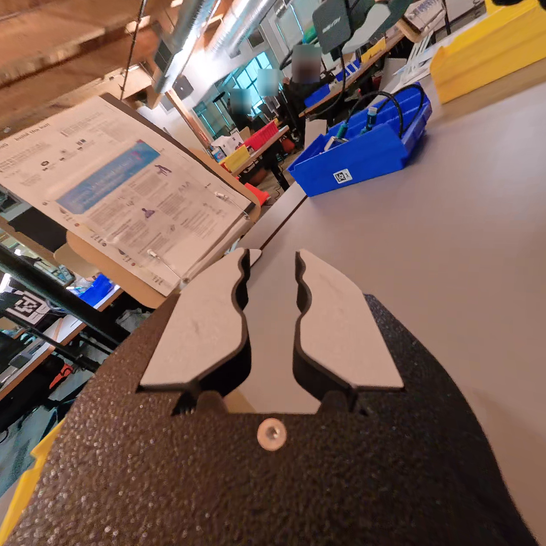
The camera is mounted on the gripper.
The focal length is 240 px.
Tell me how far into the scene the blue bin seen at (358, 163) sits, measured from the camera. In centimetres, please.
53.0
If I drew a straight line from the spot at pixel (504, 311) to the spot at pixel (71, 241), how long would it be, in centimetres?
60.9
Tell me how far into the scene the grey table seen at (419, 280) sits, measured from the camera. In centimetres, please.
28.3
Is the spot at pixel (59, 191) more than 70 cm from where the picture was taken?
No
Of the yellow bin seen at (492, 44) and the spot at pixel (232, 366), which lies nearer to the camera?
spot at pixel (232, 366)
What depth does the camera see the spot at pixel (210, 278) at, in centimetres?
10.1
